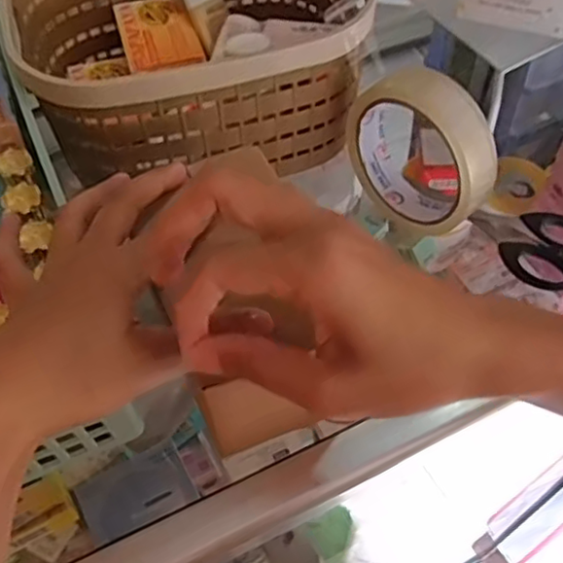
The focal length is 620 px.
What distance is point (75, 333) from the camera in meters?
0.242

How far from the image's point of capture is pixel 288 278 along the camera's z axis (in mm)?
210

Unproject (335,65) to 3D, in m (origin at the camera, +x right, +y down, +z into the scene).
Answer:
(0.032, -0.122, 0.397)

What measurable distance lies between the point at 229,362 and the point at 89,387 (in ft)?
0.183

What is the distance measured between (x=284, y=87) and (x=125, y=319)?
0.201 m

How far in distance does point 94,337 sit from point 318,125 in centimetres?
23.8

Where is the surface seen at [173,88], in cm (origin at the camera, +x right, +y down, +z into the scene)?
(-6.0, -10.2, 37.2)

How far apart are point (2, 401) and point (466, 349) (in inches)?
6.61

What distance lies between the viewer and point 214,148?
0.411 meters

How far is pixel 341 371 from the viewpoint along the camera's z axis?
216mm

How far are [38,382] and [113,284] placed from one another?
52 mm

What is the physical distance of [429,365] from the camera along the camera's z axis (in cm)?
21.8

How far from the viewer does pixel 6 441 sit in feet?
0.711

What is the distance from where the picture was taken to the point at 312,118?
0.420 m

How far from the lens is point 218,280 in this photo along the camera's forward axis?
220 millimetres

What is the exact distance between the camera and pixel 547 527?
1.045m

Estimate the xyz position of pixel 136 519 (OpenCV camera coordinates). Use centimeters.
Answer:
(-10.3, 16.9, 41.9)
